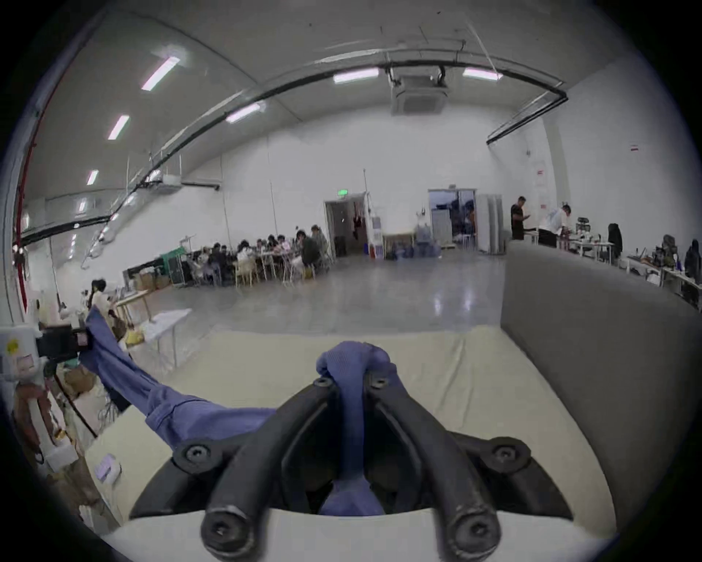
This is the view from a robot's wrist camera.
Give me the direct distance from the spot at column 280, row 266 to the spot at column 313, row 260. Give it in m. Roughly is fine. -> 1.5 meters
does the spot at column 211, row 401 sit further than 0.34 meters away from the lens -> yes
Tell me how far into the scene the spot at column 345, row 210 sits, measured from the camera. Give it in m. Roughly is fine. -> 7.0 meters
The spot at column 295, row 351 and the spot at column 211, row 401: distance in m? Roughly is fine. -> 0.5 meters
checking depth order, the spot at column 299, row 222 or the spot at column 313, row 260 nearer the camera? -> the spot at column 313, row 260
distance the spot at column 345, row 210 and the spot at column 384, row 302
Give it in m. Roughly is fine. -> 5.0 meters
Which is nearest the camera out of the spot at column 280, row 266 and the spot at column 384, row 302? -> the spot at column 384, row 302
